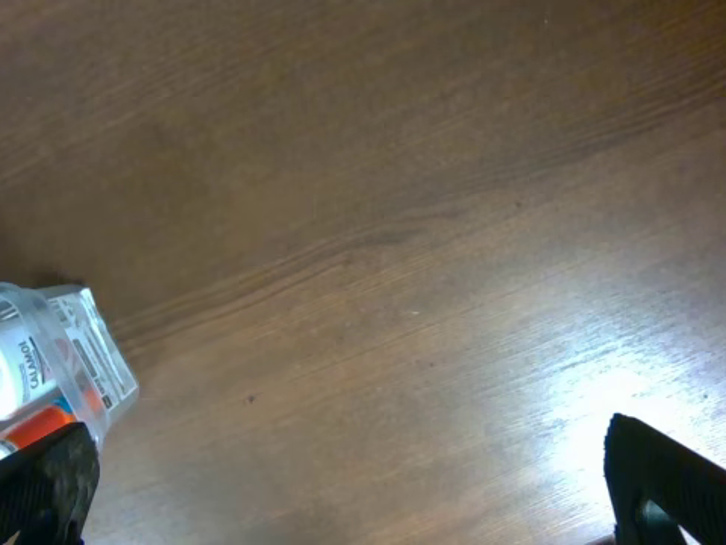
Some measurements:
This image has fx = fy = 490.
Input: How distant is the spot at x=274, y=80 from the spot at x=21, y=76 in centimeters? Digits only.
Output: 20.5
Input: How distant is the spot at x=552, y=77 from the spot at x=217, y=158 in centimeters? Digits only.
Output: 27.1
Input: How distant is the spot at x=625, y=79 from the spot at x=483, y=327 in centimeters? Digits only.
Output: 22.2
Input: distance from camera to the spot at x=274, y=80 in centimeters? Digits only.
Output: 38.2
Input: Depth reading at the spot at x=625, y=79 in centimeters? Digits only.
Output: 39.2
Input: The spot at x=217, y=158 is less than 25 cm from camera, true?
Output: no
Input: camera to the spot at x=21, y=76 distance pls
[centimeters] Digits only.
Output: 37.4
